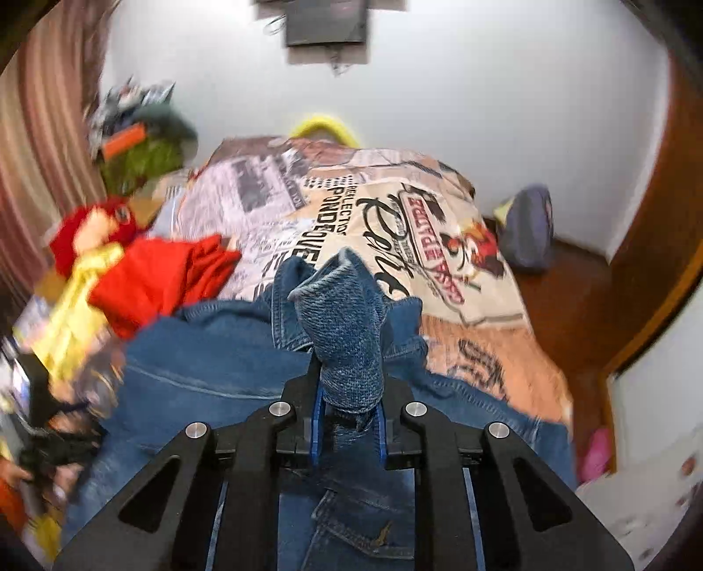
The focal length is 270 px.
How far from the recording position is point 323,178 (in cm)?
62.1

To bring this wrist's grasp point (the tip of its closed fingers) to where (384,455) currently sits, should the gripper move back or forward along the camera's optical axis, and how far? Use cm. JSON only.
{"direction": "back", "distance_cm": 6.6}

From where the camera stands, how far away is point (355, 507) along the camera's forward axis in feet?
0.600

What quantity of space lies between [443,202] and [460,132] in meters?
0.921

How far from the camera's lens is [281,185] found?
600mm

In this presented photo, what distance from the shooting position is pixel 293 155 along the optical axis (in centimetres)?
65.5

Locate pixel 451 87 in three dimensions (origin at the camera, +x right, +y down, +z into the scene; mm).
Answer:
(529, -995, 956)

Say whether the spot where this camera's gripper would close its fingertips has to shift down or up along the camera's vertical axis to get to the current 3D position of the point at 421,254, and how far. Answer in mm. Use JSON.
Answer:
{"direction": "up", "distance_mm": 108}

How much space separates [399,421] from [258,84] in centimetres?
162.8

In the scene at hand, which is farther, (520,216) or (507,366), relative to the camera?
(520,216)

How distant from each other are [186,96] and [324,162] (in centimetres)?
137.4

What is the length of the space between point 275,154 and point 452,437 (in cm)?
73.5

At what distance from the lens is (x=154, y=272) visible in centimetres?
37.6

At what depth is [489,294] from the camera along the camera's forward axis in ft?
1.457

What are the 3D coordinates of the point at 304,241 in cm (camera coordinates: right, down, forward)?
(-6.0, -8.1, 42.2)

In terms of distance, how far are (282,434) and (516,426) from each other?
11.38 inches

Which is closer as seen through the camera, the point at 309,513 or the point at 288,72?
the point at 309,513

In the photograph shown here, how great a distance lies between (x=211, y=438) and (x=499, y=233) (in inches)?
60.94

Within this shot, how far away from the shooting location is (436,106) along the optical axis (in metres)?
1.051

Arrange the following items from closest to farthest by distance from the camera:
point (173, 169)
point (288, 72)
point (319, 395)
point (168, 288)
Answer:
point (319, 395)
point (168, 288)
point (288, 72)
point (173, 169)

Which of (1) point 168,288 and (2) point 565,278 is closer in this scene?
(1) point 168,288

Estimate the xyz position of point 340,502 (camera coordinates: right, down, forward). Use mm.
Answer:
(-1, 184, 185)

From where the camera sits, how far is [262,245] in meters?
0.445

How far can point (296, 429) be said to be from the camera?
69 mm

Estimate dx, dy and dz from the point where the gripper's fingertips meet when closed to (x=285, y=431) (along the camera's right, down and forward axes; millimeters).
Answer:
(-17, 3, -61)

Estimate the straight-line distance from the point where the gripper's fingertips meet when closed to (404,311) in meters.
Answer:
0.211

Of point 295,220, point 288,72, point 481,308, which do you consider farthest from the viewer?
point 288,72
